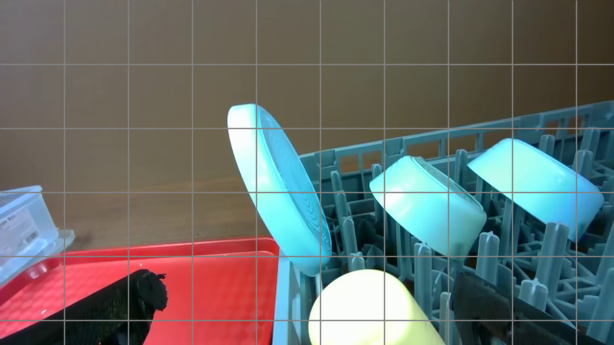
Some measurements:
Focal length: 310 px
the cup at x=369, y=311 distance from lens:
6.0 inches
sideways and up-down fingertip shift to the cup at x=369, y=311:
right by 1.3 inches, down by 2.1 inches
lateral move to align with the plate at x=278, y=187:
left by 0.6 inches
